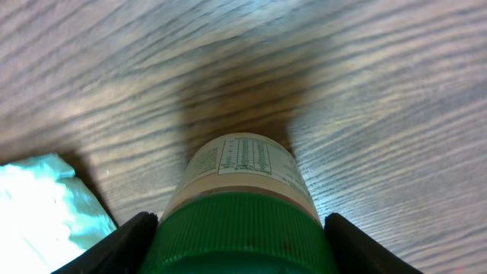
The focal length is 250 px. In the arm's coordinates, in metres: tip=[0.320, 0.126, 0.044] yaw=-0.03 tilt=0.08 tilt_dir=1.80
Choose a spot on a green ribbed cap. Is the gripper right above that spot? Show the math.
Green ribbed cap: at (239, 232)
Spot straight below the gripper: (243, 165)
Gap right in the picture: about 0.000 m
Gap up in the picture: about 0.020 m, ignoring height (the point only appears below the landing spot because of the viewpoint)
Picture right, in the arm's axes = (cos(yaw), sin(yaw)) = (cos(-0.03), sin(-0.03)) = (1.000, -0.030)
Picture up, in the arm's axes = (-sin(yaw), cos(yaw)) = (0.030, 1.000)
Move = gap right * picture right + gap up * picture up = 0.000 * (1.000, -0.030) + 0.020 * (0.030, 1.000) = (0.001, 0.020) m
Target = tip + move = (0.320, 0.126) + (0.001, 0.020) = (0.321, 0.146) m
Distance to move = sqrt(0.001^2 + 0.020^2) = 0.02002 m
Lined up (within 0.02 m)? 0.02002 >= 0.02, so no
